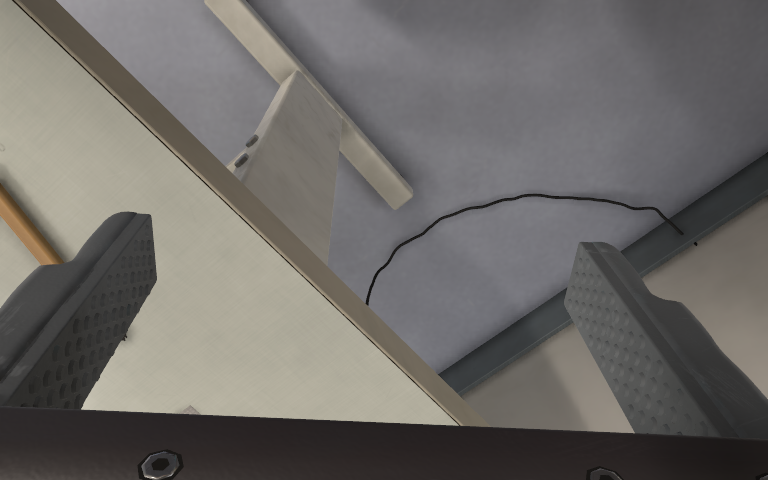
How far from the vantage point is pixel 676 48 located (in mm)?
1126

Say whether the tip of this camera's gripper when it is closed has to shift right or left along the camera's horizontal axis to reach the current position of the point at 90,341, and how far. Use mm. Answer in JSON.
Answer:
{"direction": "left", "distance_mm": 53}

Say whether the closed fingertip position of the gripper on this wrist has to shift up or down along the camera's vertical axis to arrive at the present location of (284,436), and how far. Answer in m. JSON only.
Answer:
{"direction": "down", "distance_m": 0.018}

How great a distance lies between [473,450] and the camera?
73 mm

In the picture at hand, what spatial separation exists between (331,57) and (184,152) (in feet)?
2.486

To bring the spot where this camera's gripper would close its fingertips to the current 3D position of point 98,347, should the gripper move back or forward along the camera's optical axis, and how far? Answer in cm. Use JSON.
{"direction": "back", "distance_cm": 3.7}

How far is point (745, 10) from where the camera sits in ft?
3.609

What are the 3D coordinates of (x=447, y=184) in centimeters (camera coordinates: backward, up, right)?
(-122.9, 11.1, 12.8)

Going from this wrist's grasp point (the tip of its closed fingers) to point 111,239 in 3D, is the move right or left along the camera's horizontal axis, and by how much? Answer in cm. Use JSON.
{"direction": "left", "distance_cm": 5.8}

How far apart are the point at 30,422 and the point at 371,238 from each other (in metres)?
1.205

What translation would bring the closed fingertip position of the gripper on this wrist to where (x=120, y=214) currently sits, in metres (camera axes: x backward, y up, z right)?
(0.012, 0.012, -0.061)

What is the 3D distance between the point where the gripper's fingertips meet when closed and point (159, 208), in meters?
0.293

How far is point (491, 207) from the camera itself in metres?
1.254

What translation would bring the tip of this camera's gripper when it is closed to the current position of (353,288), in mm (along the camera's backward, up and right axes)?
(-1164, -100, -62)

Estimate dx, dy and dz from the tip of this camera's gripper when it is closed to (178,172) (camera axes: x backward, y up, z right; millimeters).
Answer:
(-241, 50, -132)

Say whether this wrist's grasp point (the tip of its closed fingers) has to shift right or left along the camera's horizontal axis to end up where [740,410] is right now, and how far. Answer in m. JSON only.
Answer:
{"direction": "right", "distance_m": 0.065}

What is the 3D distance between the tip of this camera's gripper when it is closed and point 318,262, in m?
0.315

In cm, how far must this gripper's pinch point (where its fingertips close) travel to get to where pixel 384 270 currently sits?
114.9

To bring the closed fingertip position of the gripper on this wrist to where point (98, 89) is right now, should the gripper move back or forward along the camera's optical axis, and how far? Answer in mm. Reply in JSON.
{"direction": "forward", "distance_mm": 215}

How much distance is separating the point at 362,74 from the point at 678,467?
1.107 metres
